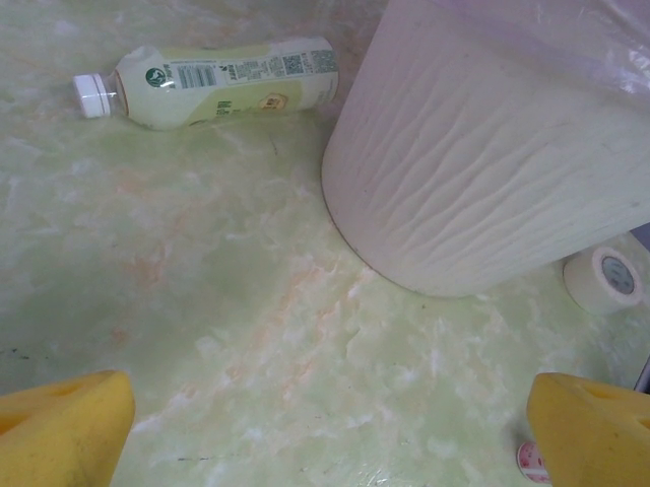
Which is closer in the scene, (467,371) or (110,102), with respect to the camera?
(110,102)

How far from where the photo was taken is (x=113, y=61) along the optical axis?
1.159 feet

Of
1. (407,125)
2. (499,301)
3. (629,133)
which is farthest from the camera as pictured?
(499,301)

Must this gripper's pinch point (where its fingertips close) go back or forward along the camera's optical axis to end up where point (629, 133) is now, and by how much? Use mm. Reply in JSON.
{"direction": "forward", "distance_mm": 67}

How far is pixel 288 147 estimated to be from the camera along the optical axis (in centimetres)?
37.9

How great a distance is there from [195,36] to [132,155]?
0.17 meters

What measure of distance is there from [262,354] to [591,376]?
322 mm

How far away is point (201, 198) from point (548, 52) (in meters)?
0.26

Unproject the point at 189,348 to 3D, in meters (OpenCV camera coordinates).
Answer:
(-0.092, 0.072, 0.270)

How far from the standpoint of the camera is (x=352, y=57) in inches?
18.75

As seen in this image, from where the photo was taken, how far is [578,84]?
0.16 meters

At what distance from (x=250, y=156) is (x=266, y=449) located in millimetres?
237

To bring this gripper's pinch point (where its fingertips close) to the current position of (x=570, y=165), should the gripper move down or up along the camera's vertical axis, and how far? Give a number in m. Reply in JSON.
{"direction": "up", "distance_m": 0.066}

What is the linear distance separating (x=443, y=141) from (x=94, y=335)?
9.64 inches

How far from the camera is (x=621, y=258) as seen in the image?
425 mm

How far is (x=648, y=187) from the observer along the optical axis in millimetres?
185

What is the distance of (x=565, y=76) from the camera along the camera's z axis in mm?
158

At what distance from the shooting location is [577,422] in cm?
7.6

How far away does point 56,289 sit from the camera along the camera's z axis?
25.8 centimetres

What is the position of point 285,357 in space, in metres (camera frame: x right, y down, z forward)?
(-0.029, 0.083, 0.290)

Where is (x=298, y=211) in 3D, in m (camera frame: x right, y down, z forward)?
(-0.024, -0.028, 0.350)

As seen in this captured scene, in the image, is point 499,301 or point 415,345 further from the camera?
point 499,301

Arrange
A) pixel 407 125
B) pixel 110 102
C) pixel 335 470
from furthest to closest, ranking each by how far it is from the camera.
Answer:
1. pixel 110 102
2. pixel 335 470
3. pixel 407 125

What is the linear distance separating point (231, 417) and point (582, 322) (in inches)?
14.32

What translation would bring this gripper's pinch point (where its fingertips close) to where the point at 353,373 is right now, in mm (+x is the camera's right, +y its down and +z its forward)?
(21, 69, 207)

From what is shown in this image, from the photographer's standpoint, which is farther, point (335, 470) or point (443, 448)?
point (443, 448)

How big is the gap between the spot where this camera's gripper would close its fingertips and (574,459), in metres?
0.05
